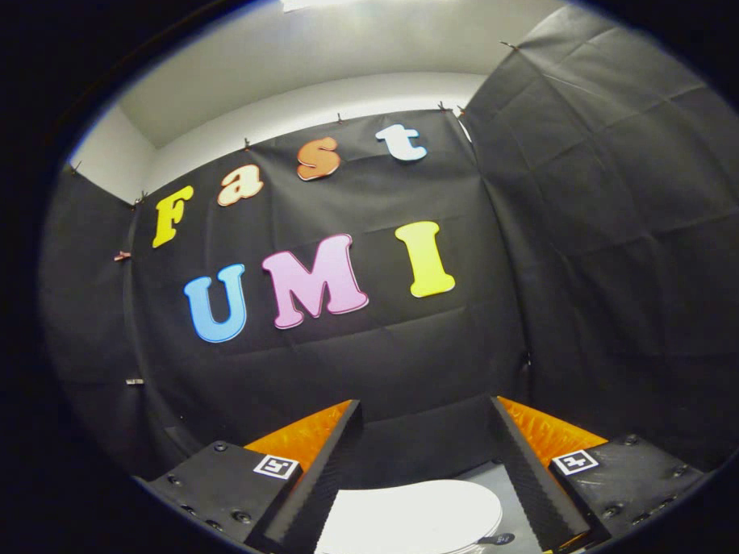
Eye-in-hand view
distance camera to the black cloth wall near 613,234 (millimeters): 436
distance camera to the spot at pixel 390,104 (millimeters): 1242
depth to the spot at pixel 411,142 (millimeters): 1037
